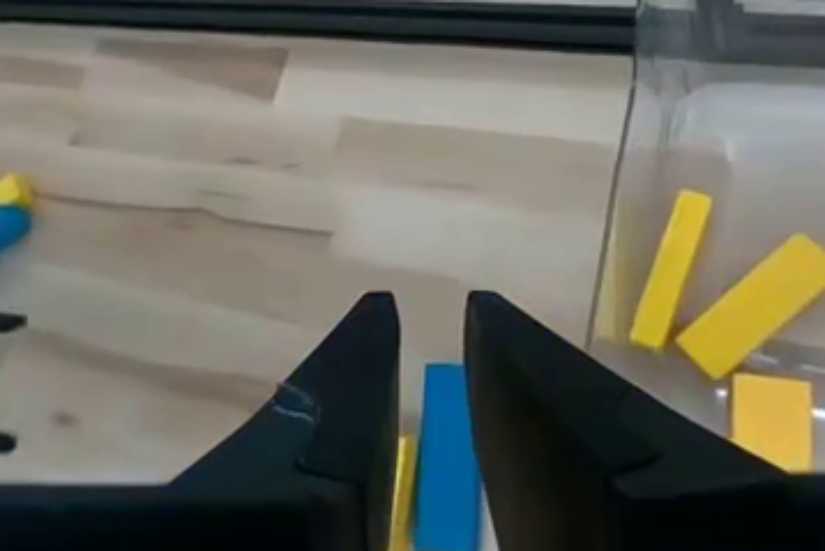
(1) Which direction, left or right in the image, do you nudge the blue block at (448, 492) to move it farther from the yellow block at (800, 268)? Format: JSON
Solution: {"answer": "left"}
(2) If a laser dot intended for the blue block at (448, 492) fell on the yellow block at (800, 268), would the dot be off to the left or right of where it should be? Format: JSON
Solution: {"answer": "right"}
